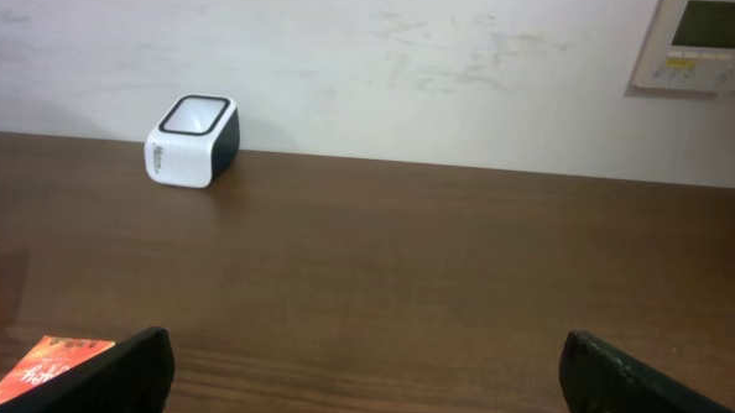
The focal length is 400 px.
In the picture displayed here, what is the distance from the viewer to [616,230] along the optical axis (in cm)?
49.1

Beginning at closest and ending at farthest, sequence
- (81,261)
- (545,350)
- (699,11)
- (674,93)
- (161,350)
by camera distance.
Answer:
1. (161,350)
2. (545,350)
3. (81,261)
4. (699,11)
5. (674,93)

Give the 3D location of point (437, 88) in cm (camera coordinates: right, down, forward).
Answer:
(10.1, -17.0, 57.5)

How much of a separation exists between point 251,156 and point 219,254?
255 mm

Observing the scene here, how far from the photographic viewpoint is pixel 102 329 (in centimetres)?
31.2

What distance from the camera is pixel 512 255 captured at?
43.2 cm

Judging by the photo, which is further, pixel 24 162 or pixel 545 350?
pixel 24 162

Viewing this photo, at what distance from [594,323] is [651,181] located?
39.7 centimetres

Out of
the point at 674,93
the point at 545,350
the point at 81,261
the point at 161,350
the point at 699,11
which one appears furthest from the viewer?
the point at 674,93

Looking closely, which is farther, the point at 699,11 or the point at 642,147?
the point at 642,147

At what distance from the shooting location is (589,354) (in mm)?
84

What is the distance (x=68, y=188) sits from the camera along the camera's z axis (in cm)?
50.1

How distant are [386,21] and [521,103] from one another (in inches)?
8.83

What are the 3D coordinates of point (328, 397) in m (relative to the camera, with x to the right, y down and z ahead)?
(-0.026, 0.130, 0.273)

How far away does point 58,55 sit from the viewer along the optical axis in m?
0.59

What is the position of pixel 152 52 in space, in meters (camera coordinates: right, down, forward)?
(-0.312, -0.224, 0.575)

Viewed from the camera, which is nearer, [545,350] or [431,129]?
[545,350]

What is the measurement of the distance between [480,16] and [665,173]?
382 millimetres

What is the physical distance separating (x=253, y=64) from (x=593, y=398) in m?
0.59

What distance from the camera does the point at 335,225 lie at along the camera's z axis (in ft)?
1.51

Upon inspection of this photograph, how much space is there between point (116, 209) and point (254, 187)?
0.527ft

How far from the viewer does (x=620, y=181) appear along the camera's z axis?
61.9cm

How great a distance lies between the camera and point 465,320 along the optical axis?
344mm
